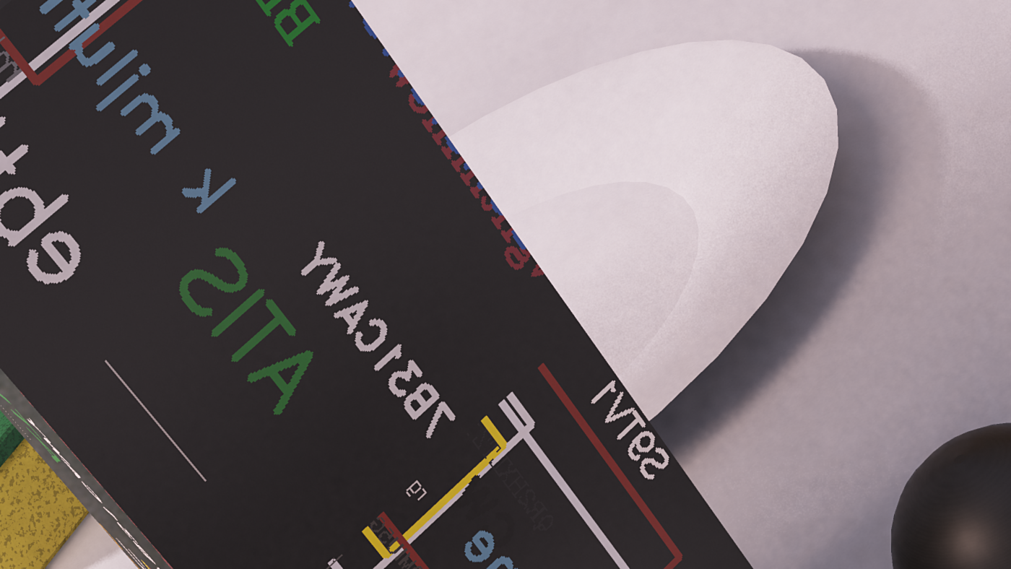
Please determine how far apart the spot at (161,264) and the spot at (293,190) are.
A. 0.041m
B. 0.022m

B. 0.022m

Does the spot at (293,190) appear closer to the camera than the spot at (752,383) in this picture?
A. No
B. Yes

B. Yes

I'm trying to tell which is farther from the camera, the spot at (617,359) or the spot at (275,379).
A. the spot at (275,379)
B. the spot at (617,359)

B. the spot at (617,359)

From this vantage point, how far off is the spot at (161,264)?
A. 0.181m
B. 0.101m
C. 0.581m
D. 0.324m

D. 0.324m

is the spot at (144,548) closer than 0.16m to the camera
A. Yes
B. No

B. No

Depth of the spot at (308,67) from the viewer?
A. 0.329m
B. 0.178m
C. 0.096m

A. 0.329m

